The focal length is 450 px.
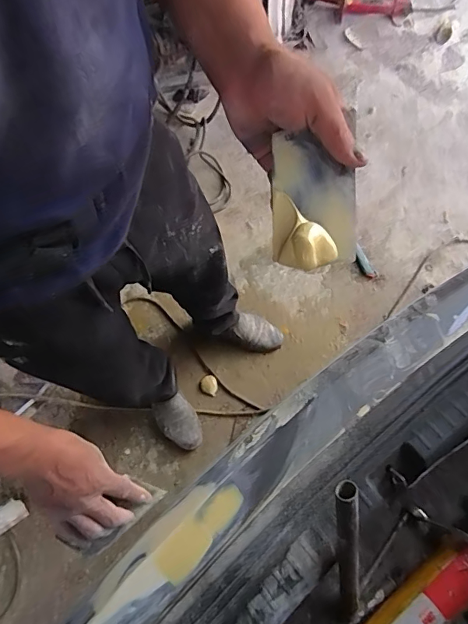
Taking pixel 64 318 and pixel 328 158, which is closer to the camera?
pixel 328 158

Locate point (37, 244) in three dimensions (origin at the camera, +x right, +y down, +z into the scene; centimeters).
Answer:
(-16.0, -5.5, 37.6)

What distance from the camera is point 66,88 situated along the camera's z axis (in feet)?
0.938

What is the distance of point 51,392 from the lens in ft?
4.340

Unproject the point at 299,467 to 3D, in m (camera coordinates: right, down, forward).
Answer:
(0.094, 0.223, 0.634)

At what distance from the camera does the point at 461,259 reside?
4.884 feet

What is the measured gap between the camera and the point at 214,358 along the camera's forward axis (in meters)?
1.358

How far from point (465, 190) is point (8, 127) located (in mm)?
1649

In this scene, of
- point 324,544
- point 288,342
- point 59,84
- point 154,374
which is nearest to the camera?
point 59,84

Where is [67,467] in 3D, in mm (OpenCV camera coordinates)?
(-197, 185, 530)

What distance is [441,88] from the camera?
6.009 ft

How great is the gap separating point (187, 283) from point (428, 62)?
1.681 metres

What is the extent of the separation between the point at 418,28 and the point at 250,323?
1597 mm

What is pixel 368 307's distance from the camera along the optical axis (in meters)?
1.422

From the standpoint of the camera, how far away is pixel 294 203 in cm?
40.7

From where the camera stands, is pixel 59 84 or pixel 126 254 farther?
pixel 126 254

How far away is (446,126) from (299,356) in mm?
1103

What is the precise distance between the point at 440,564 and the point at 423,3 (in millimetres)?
2317

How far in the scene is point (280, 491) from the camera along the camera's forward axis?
2.037 ft

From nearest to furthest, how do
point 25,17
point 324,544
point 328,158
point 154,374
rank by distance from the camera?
point 25,17
point 328,158
point 324,544
point 154,374

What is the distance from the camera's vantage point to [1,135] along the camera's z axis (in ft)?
0.910

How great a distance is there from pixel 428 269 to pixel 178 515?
46.70 inches
